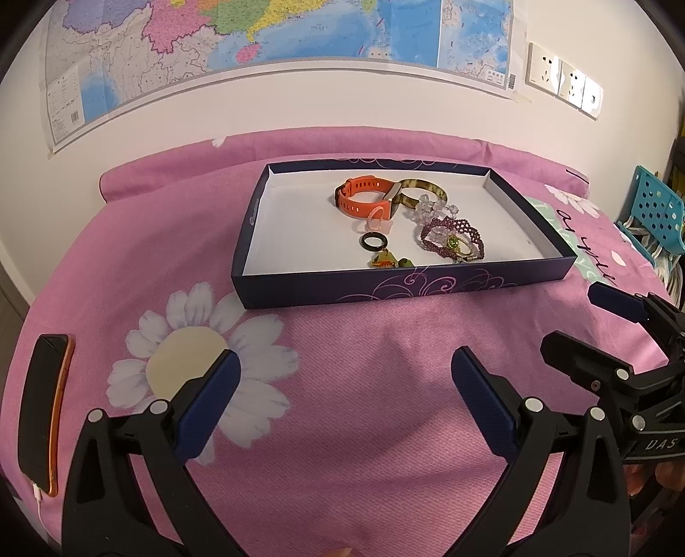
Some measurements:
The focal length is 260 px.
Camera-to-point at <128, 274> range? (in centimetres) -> 19 centimeters.
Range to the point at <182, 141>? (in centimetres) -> 33 centimeters.
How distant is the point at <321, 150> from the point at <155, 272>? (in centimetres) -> 28 centimeters.
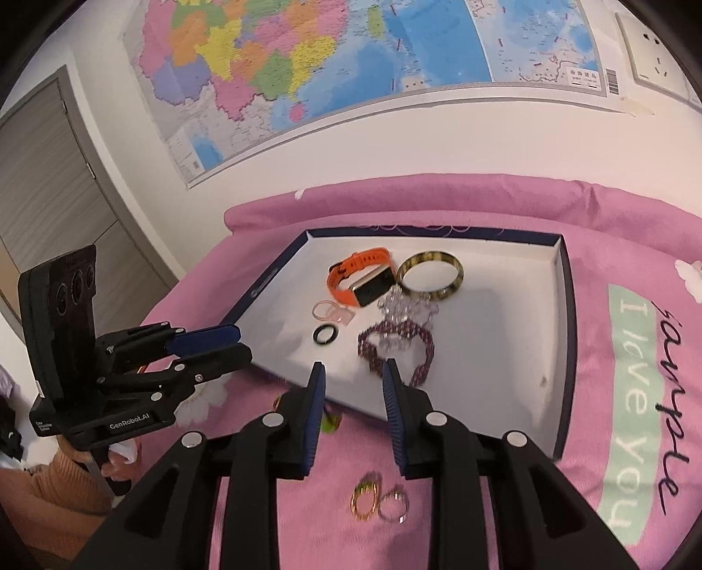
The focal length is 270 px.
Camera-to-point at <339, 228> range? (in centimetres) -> 31 centimeters.
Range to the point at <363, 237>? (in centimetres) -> 30 centimeters.
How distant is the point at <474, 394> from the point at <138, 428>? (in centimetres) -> 20 centimeters.
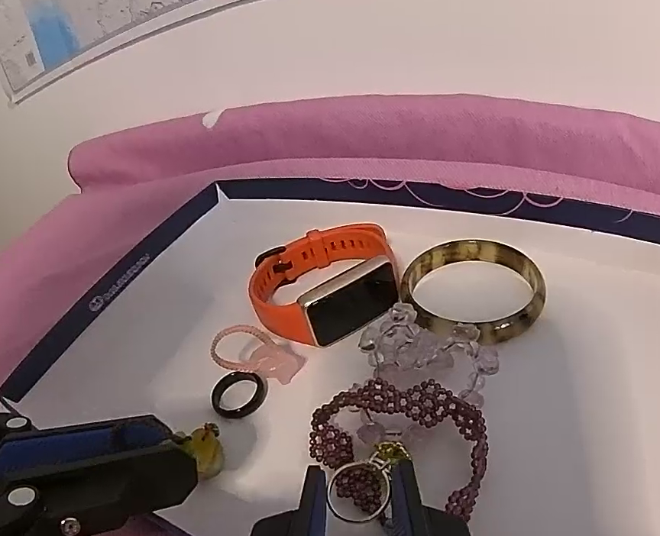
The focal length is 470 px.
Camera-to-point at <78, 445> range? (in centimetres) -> 11 centimeters.
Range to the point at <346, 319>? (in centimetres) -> 19 centimeters.
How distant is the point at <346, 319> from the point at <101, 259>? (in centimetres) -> 21 centimeters.
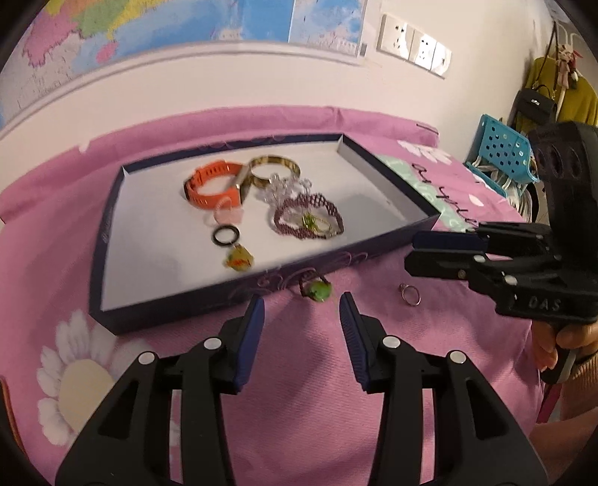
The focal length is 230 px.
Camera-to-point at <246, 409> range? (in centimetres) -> 10 centimeters.
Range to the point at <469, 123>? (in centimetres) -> 55 centimeters.
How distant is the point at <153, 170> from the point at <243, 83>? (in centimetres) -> 19 centimeters.
